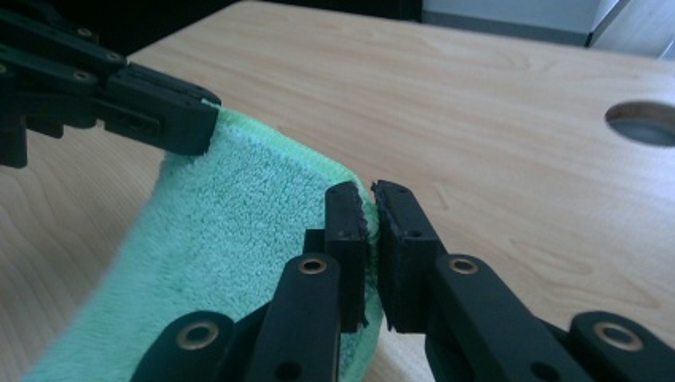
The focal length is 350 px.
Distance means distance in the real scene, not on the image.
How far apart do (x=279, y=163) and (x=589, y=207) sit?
0.569 feet

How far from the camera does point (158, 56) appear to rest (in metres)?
0.45

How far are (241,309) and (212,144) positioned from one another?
0.212ft

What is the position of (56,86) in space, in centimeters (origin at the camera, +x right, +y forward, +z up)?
(-9.7, 11.9, 3.6)

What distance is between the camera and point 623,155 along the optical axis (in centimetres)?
20.7

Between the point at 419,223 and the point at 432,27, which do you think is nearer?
the point at 419,223

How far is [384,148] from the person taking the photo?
24.8 centimetres

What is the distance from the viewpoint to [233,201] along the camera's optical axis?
12.2cm

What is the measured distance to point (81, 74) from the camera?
0.407ft

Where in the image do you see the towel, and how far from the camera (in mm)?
(230, 239), 118 mm

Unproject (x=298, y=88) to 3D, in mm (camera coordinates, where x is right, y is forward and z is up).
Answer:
(-36, 328, 98)

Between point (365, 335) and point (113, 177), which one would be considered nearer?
point (365, 335)

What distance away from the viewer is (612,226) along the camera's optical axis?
0.580ft

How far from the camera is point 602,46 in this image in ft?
3.94

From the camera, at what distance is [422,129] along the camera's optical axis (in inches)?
10.07

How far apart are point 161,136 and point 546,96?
0.26 meters

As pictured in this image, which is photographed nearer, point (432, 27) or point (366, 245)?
point (366, 245)

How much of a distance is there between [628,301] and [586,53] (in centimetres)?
23.0
